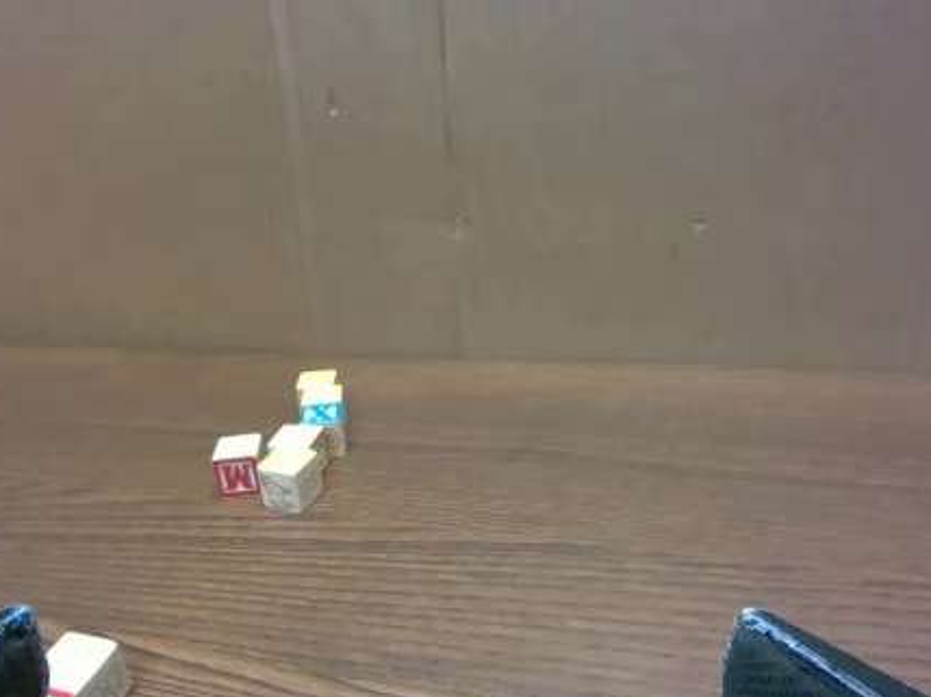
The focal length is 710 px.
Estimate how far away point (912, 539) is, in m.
0.369
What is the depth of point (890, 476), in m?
0.420
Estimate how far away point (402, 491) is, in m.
0.462
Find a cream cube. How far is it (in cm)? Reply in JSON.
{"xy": [291, 476], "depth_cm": 44.1}
